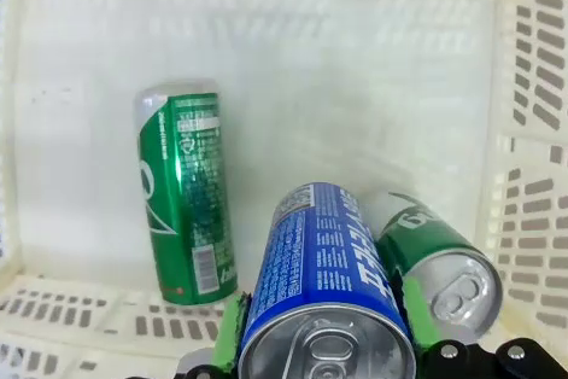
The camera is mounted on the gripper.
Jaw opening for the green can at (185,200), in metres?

About 0.048m

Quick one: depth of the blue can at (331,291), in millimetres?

About 105mm

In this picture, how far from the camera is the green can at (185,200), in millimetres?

About 241mm

